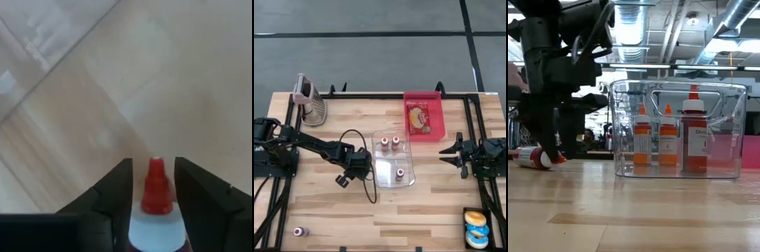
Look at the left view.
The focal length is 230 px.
Prompt: Length of the red nozzle at (156, 186) (longest side)? Roughly is fine. Write numbers in words.
Response: Three centimetres

Prompt: Estimate how far from the lens the red nozzle at (156, 186) is. Roughly is fine. Write numbers in words.
Response: Eleven centimetres

